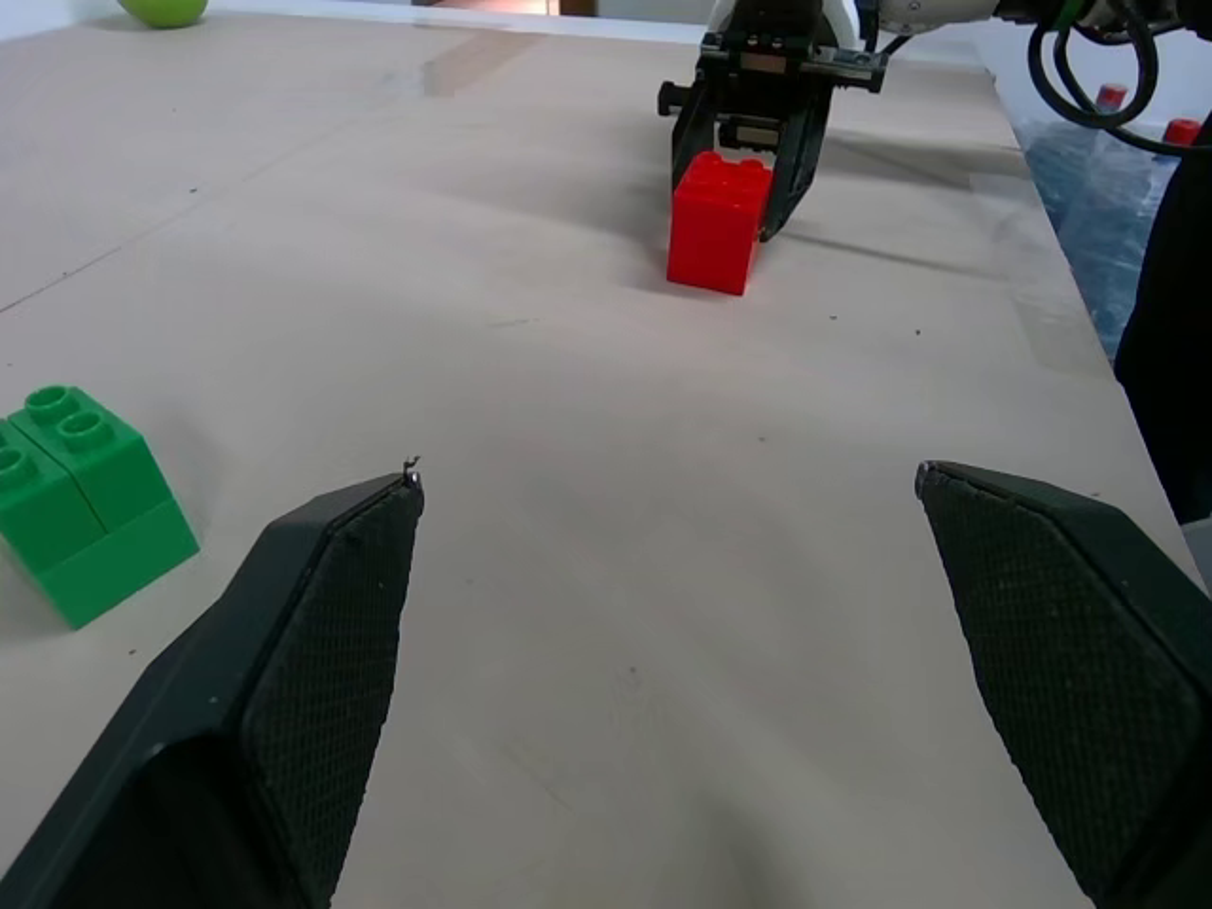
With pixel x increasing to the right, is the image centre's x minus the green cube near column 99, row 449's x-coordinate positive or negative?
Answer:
Positive.
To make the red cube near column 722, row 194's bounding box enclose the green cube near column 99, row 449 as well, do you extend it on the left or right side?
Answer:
Left.
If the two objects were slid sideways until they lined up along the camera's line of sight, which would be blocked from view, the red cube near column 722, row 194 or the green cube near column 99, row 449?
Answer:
The red cube.
